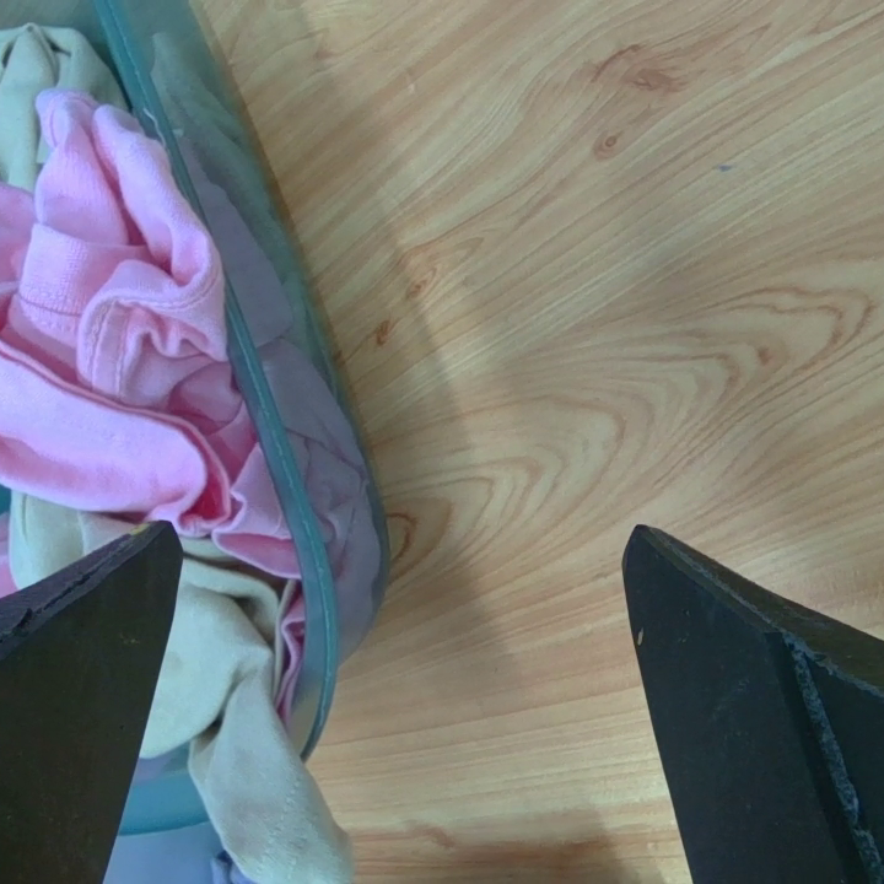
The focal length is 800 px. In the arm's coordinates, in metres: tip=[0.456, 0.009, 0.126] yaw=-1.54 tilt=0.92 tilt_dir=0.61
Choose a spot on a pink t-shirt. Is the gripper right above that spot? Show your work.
Pink t-shirt: at (70, 350)
Where the gripper would land: (621, 470)
Offset right in the image ≈ -0.102 m
Offset up in the image ≈ 0.035 m
Image right, in the arm's axes = (cos(yaw), sin(yaw)) = (cos(-1.54), sin(-1.54)) = (0.031, -1.000)
Image up, in the arm's axes = (-sin(yaw), cos(yaw)) = (1.000, 0.031)
Move = offset right × image right + offset up × image up = -0.102 × (0.031, -1.000) + 0.035 × (1.000, 0.031) = (0.032, 0.103) m
New position = tip + move = (0.456, 0.009) + (0.032, 0.103) = (0.488, 0.112) m
Distance to move = √(0.032² + 0.103²) = 0.108 m
Lined up (within 0.02 m)? 0.108 ≥ 0.02, so no
